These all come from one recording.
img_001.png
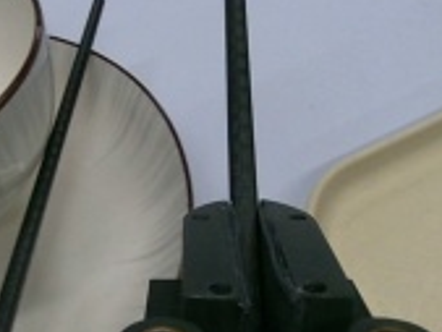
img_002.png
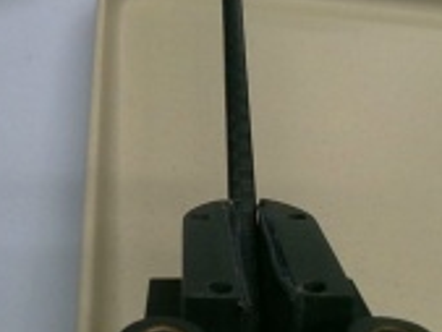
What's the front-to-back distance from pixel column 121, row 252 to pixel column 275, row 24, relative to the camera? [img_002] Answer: about 0.089 m
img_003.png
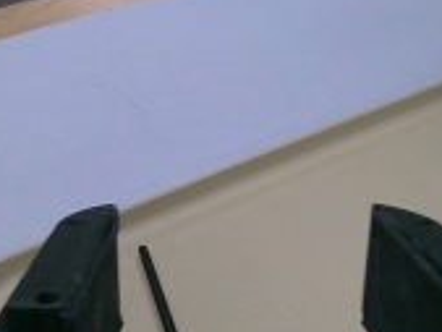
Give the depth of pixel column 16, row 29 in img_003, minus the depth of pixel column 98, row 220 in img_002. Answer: 0.316 m
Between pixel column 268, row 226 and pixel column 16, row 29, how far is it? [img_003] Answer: about 0.291 m
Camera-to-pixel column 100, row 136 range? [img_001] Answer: about 0.210 m
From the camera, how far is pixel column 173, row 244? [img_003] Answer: about 0.270 m
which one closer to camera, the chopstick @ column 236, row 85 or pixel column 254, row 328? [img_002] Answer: pixel column 254, row 328
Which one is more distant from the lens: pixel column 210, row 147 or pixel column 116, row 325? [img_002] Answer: pixel column 210, row 147
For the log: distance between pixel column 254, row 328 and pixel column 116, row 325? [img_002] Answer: about 0.048 m
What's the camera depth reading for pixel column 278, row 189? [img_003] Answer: about 0.300 m
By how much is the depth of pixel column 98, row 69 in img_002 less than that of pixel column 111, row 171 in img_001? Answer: 0.034 m
